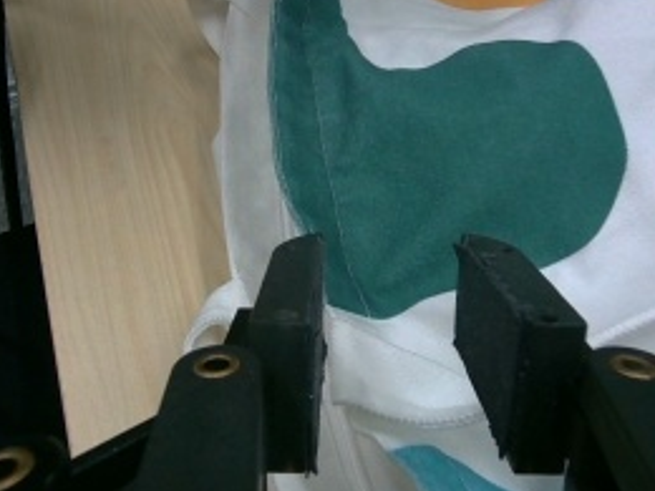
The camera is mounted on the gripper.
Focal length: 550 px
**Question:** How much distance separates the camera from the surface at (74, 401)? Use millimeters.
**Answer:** Approximately 199 mm.

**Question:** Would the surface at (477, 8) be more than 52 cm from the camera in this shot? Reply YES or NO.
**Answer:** NO

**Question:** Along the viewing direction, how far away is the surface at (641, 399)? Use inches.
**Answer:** About 2.5 in from the camera.

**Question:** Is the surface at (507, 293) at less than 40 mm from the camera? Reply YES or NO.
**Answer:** NO

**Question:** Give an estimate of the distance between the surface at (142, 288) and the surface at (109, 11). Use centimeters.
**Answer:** About 20.1 cm apart.

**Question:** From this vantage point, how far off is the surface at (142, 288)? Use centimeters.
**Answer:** About 22.7 cm from the camera.

